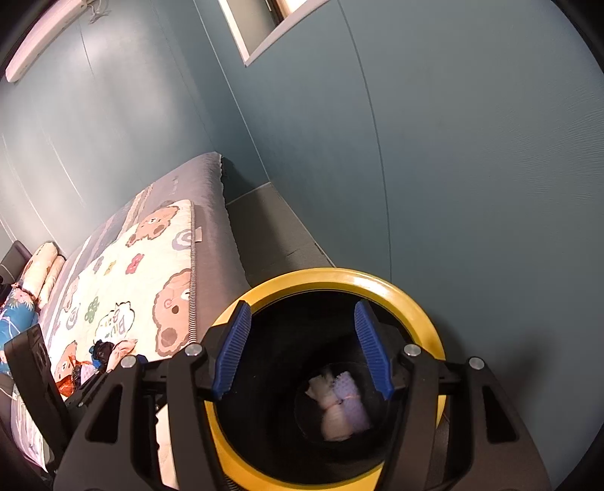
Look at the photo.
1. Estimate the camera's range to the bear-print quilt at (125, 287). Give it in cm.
46.5 cm.
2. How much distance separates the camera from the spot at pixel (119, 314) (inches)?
15.7 in.
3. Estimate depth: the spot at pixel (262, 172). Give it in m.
1.747 m.
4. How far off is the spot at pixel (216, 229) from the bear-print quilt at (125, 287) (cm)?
32.9 cm.
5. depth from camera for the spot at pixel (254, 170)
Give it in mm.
1711 mm.
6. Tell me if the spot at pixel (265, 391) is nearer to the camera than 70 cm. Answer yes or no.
Yes.
